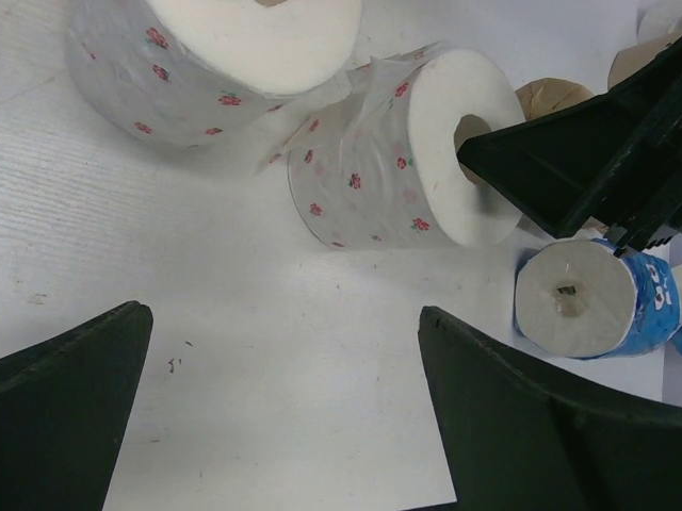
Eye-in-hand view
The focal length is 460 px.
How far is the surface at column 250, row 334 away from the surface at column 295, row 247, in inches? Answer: 2.7
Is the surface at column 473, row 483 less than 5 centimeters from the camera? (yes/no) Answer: No
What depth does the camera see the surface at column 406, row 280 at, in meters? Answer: 0.392
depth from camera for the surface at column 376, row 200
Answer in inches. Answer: 10.4
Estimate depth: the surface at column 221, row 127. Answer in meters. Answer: 0.229
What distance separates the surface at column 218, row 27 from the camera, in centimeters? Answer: 17.0
